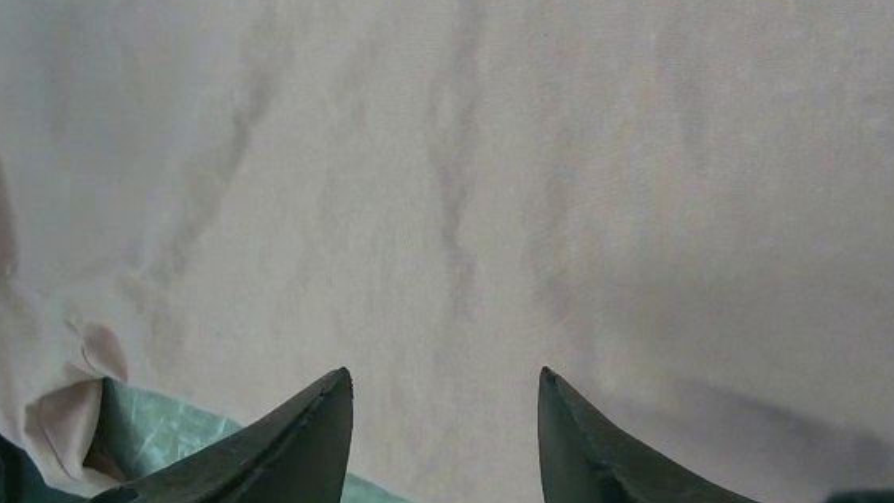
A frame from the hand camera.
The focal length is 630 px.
The approach-axis offset between the TCP and the pink cloth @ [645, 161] is 6.6 centimetres.
Relative to the jaws, the side-to-side position of the pink cloth is 5.6 centimetres to the right.
